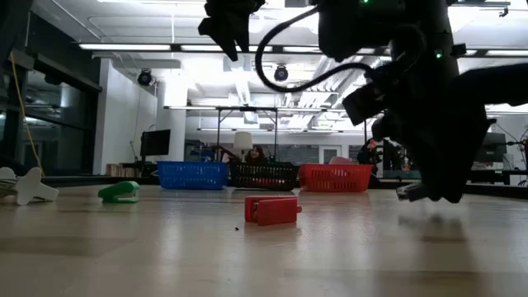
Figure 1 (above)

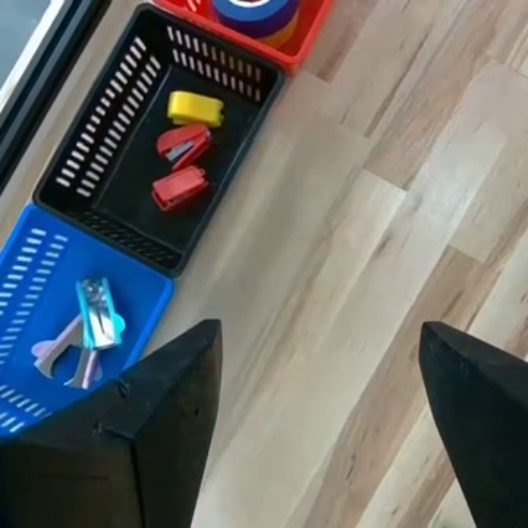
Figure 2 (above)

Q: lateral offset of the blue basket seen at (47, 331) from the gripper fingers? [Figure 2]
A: 19 centimetres left
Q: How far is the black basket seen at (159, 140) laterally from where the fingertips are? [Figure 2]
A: 10 centimetres left
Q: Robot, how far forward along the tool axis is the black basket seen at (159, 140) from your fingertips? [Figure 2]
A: 26 centimetres
